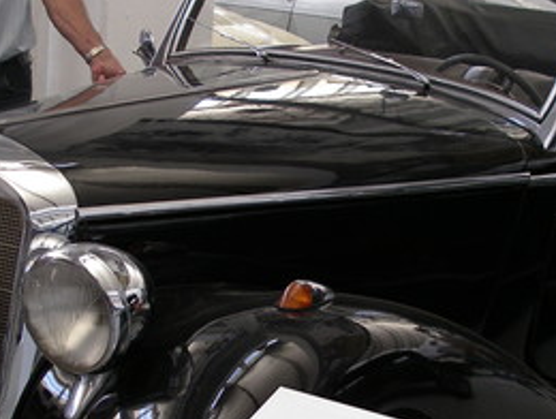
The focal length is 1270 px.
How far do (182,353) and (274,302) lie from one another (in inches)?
11.3

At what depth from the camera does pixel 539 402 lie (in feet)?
9.66

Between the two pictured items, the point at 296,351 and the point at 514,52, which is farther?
the point at 514,52

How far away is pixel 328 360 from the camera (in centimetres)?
234

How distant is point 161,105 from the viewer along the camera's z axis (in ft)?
10.1

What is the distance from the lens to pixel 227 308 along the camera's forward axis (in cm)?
252

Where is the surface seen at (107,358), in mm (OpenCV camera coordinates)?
(-309, 270, 2299)

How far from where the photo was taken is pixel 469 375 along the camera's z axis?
2.66m

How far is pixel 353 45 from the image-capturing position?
146 inches

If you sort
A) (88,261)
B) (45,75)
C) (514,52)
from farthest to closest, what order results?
(45,75) > (514,52) > (88,261)

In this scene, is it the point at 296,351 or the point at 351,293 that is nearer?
the point at 296,351

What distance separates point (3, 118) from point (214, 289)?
2.23ft

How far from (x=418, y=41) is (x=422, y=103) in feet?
1.30

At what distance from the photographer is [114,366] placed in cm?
234

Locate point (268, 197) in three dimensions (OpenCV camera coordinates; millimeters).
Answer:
(-21, -25, 2814)

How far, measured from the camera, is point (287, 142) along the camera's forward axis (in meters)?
2.96

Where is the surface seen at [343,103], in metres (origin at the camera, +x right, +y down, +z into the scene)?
(0.16, -0.27, 3.23)

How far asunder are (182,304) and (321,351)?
35 centimetres

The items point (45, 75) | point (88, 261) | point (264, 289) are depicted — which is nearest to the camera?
point (88, 261)

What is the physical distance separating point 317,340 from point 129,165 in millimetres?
603

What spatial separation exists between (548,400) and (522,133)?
727 millimetres

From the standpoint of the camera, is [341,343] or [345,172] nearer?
[341,343]

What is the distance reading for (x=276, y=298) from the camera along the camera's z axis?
8.51ft
